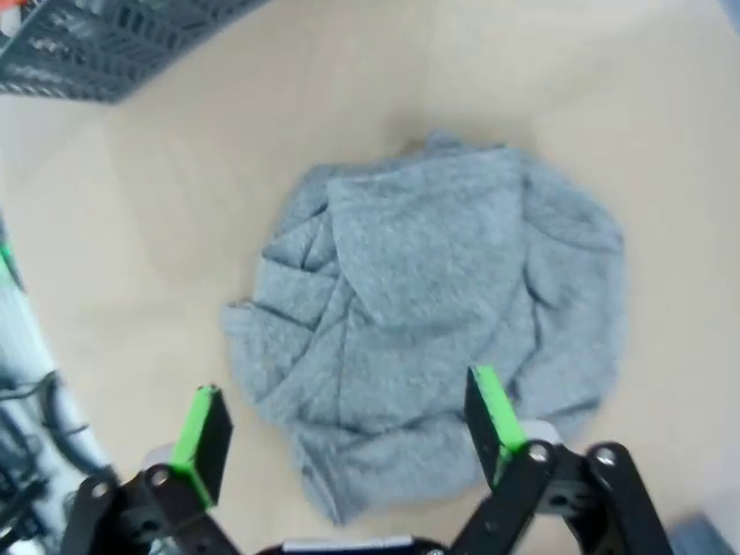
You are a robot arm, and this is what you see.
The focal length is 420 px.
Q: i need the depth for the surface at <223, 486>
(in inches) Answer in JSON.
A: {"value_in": 10.9}
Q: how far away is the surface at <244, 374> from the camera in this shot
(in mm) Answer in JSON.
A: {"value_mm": 238}
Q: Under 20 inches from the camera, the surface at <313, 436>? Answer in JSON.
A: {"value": true}
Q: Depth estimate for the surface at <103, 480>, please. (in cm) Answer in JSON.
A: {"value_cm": 8.5}
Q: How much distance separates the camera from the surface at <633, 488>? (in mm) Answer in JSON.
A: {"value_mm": 74}
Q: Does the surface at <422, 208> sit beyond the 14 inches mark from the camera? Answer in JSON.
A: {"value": false}
